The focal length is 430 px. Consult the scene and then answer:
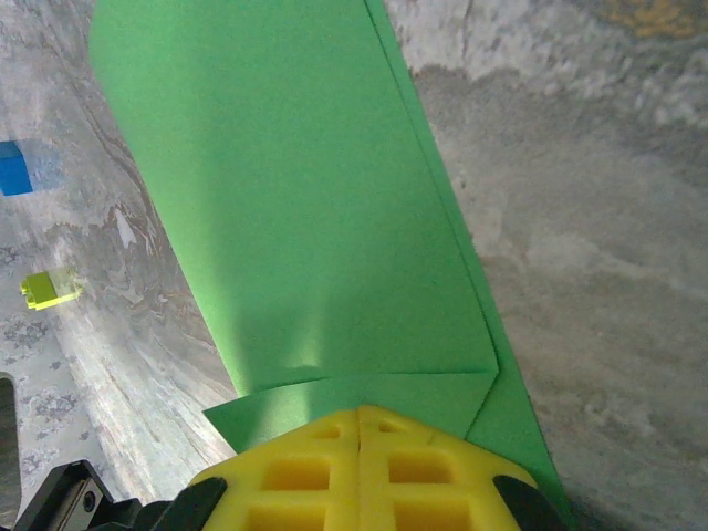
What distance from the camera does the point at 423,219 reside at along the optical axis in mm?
66

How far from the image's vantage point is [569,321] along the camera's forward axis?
0.054m

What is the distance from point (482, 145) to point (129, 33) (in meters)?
0.114

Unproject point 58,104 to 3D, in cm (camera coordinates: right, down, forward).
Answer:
(-14.2, -7.7, 20.4)

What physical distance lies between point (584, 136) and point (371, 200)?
3.4 centimetres

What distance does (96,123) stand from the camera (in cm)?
16.9

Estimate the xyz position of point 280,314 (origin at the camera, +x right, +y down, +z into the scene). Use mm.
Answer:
(-19, 12, 107)

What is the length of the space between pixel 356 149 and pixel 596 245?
0.128 ft

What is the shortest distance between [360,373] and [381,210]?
0.037 m

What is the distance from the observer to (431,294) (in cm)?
6.9

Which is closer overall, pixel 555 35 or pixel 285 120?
pixel 555 35

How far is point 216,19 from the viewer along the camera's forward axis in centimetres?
8.8

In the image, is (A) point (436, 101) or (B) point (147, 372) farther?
(B) point (147, 372)

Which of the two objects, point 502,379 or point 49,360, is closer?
point 502,379

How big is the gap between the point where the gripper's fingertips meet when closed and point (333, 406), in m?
0.010

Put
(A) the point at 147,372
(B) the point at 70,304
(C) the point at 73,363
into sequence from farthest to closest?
(C) the point at 73,363 → (B) the point at 70,304 → (A) the point at 147,372

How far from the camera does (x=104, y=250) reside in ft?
0.743

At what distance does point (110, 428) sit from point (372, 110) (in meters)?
0.535

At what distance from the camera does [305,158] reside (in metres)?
0.081

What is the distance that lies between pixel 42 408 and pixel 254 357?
666 millimetres

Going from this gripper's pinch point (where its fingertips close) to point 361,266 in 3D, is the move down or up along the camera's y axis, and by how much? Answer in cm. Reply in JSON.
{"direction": "up", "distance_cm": 3.5}

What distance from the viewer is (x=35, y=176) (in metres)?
0.316

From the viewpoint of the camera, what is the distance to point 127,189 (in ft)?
0.545

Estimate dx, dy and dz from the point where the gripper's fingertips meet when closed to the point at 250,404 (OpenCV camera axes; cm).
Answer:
(-3.2, 0.5, 3.3)

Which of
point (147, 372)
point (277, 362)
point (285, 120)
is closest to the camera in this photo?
point (285, 120)

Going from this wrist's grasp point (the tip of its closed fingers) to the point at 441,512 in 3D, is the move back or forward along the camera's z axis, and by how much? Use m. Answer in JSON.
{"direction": "back", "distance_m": 0.034}

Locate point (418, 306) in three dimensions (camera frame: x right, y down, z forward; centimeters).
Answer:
(1.1, 0.7, 7.2)
